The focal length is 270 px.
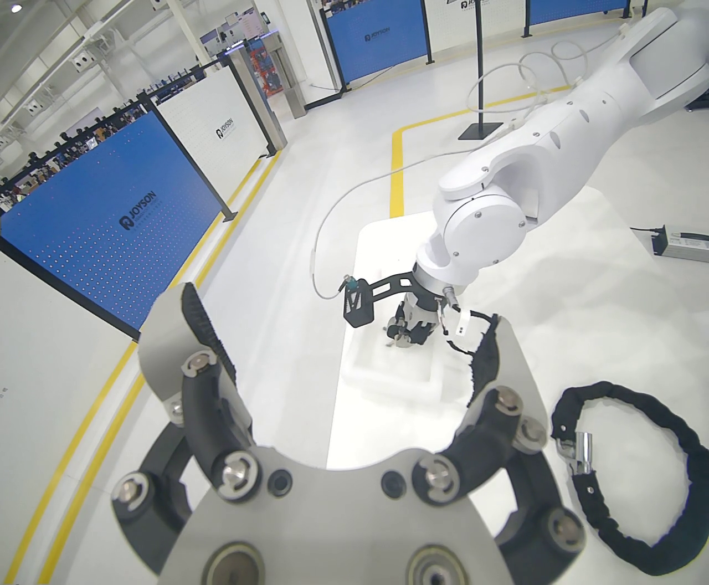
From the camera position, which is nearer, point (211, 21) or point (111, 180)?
point (111, 180)

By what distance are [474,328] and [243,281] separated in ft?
5.859

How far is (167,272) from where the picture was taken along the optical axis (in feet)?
7.234

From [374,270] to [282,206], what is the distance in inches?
83.78

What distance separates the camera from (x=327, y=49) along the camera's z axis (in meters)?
4.004

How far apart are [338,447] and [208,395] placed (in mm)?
428

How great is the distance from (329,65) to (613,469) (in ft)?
18.033

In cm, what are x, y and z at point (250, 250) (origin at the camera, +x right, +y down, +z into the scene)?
(-75.0, -39.8, 222.8)

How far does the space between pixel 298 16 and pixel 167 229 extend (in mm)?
3905

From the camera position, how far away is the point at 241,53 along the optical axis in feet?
9.516

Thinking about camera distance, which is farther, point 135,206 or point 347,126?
point 347,126

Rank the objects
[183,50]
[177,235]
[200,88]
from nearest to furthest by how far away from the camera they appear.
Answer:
[177,235], [200,88], [183,50]

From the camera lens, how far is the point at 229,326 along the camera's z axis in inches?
67.86

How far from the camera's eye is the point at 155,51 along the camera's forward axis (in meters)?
3.989

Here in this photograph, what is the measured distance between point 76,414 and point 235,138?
2.989m

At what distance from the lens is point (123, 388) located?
1765 mm

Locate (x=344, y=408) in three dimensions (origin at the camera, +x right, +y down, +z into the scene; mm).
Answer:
(10, 201, 476)

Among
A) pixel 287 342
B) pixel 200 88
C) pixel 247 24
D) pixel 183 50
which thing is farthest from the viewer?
pixel 183 50

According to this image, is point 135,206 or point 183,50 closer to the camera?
point 135,206

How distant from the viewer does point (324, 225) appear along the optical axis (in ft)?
6.773

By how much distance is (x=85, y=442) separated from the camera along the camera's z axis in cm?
155.1

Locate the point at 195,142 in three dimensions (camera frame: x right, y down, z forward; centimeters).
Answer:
(-138.2, -148.1, 245.9)

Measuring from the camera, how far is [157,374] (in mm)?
85
